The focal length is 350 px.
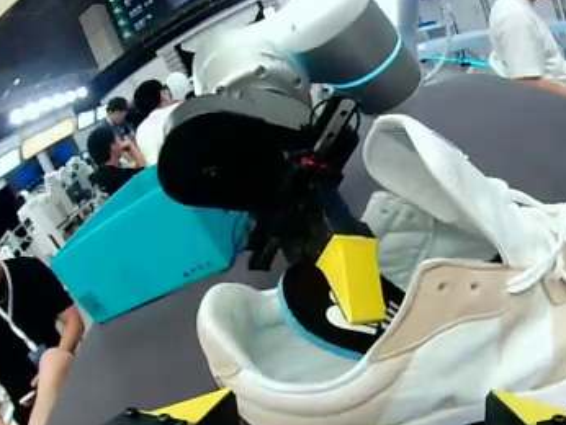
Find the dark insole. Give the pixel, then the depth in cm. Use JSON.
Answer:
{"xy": [313, 326], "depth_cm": 13.8}

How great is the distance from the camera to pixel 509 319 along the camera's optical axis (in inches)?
4.49

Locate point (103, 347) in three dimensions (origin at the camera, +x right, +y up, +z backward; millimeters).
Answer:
(-283, -186, -449)

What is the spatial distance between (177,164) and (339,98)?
0.100 m

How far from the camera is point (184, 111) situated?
0.191m

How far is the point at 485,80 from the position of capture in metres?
0.756

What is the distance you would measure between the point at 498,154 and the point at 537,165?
6.9 centimetres

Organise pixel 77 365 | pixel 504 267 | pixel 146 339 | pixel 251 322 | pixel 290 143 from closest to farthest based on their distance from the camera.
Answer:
pixel 504 267, pixel 251 322, pixel 290 143, pixel 146 339, pixel 77 365

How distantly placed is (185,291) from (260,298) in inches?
12.10

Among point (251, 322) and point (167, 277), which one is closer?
point (251, 322)

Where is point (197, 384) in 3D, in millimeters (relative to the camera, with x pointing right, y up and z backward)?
(-88, -155, -290)

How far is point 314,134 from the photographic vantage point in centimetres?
19.7

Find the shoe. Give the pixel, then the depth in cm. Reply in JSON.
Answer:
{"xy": [465, 332], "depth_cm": 11.4}

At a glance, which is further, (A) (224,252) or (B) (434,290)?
(A) (224,252)

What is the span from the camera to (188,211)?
0.421 m

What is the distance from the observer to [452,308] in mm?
112

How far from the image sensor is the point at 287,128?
202 millimetres

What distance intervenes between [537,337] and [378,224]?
0.329 feet

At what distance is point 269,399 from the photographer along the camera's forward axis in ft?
0.435
